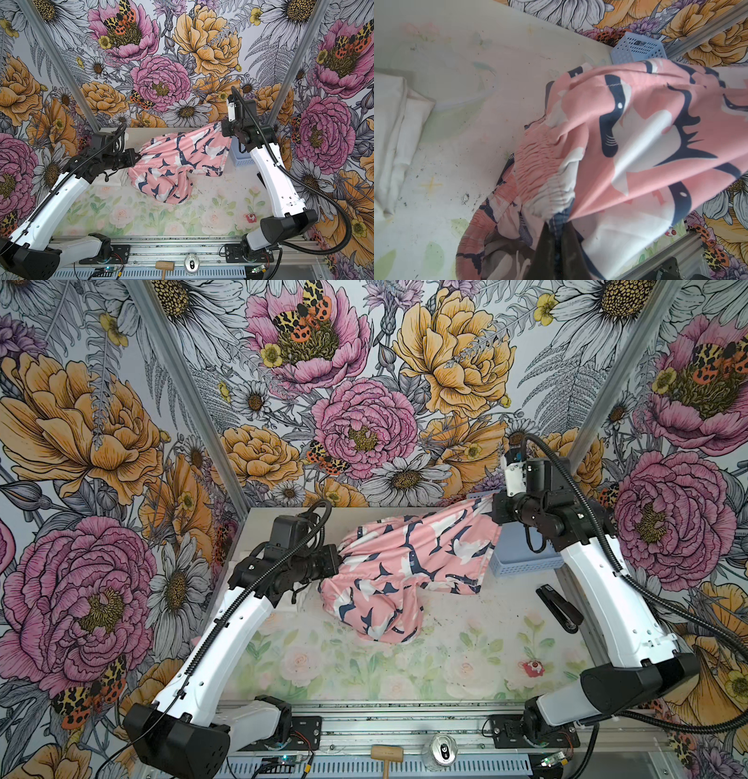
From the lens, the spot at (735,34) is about 56.3 cm away.
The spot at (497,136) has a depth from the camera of 34.2 cm.
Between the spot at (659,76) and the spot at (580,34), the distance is 52.5 cm.
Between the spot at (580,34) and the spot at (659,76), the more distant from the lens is the spot at (580,34).
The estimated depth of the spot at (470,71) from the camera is 34.0 cm.
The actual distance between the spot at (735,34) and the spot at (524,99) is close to 77.9 cm.
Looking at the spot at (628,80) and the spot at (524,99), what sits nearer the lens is the spot at (628,80).
